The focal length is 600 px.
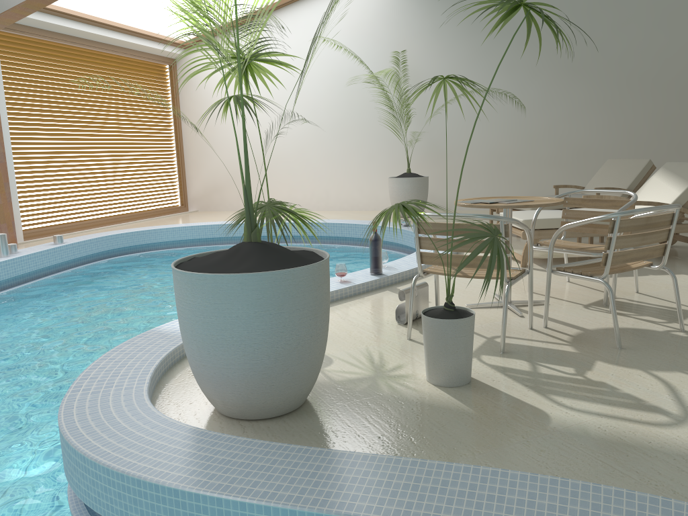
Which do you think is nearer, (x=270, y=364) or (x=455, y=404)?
(x=270, y=364)

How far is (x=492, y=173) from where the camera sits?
1015 centimetres

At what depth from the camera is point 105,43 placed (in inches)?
390

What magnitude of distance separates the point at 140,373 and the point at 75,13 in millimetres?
7926

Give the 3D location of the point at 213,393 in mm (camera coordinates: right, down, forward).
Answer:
(-524, 545, 2400)

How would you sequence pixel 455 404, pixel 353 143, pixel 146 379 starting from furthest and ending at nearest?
pixel 353 143
pixel 146 379
pixel 455 404

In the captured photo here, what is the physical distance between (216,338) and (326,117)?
9139 mm

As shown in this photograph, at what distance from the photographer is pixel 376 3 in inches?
405

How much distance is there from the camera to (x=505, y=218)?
3.08 meters

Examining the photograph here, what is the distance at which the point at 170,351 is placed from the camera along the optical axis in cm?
312

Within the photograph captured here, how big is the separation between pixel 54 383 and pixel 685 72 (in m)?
9.42

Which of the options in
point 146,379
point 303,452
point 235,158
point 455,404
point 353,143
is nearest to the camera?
point 303,452

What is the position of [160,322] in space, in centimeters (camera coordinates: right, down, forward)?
(-152, 53, 495)

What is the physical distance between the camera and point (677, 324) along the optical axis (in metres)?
3.51

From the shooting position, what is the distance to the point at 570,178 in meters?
9.76

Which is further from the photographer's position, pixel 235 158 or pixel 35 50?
pixel 235 158

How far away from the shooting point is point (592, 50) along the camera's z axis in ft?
30.6

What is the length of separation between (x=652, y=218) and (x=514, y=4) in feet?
5.29

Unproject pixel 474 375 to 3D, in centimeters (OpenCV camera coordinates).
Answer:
(62, 56, 285)

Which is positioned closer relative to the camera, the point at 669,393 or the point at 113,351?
the point at 669,393

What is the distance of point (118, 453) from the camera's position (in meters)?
2.05

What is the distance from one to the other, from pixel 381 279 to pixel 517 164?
611 centimetres

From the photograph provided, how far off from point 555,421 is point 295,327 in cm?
109
